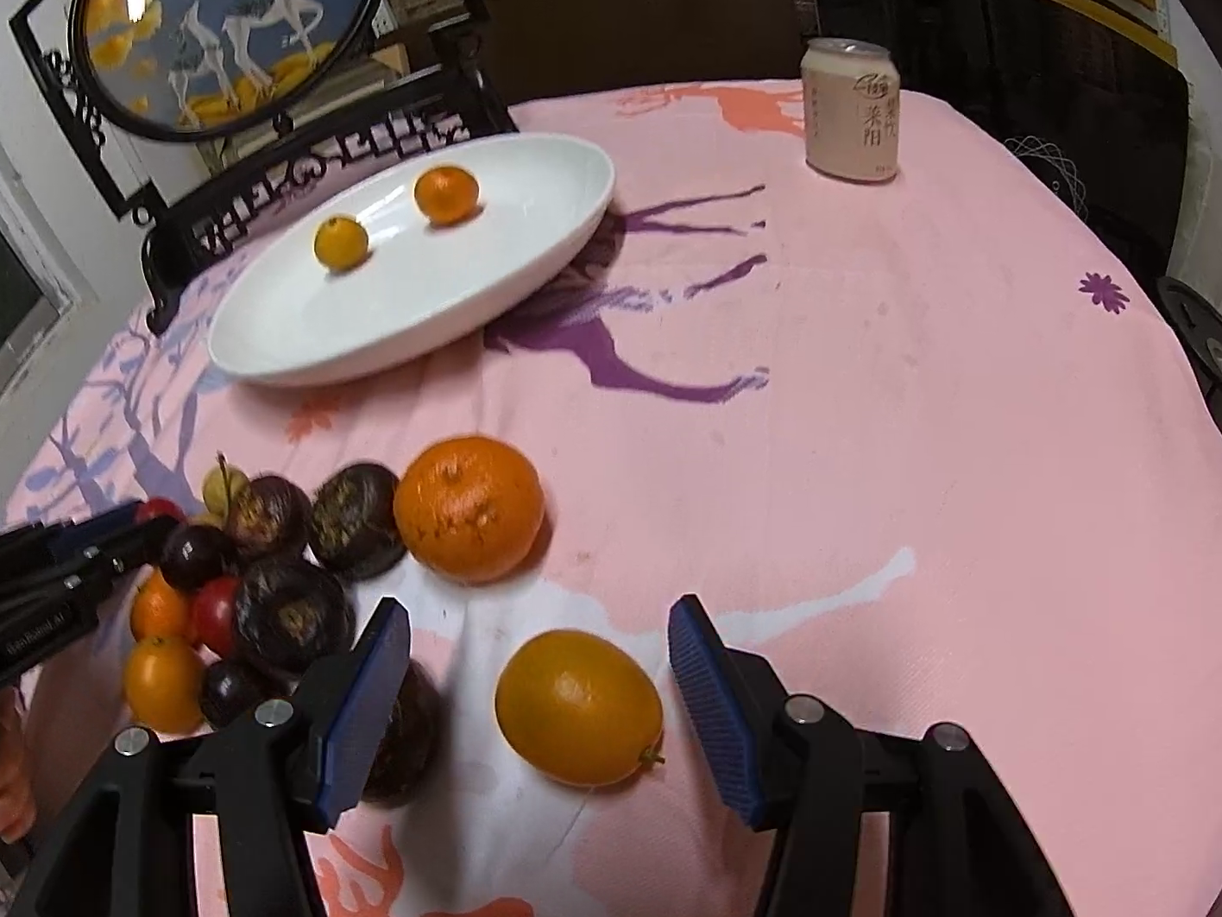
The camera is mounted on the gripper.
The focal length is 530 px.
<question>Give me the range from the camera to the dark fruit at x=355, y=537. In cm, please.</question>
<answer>16.5</answer>
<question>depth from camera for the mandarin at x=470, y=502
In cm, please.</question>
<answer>14.5</answer>
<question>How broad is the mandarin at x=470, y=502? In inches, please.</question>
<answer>1.7</answer>
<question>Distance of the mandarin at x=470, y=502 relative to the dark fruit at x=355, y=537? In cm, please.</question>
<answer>4.8</answer>
